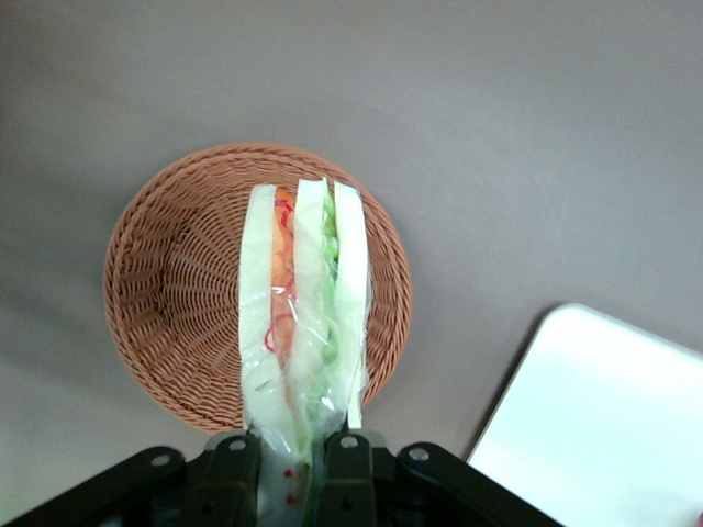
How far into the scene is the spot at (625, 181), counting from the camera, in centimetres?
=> 43.6 centimetres or so.
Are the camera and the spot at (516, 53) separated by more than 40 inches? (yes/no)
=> No
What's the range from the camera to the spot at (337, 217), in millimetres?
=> Roughly 170 millimetres.
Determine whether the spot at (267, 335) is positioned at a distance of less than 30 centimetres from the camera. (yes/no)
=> Yes
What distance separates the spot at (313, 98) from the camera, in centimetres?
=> 41.8 centimetres.
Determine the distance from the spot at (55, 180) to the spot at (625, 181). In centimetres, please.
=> About 58.4 centimetres.
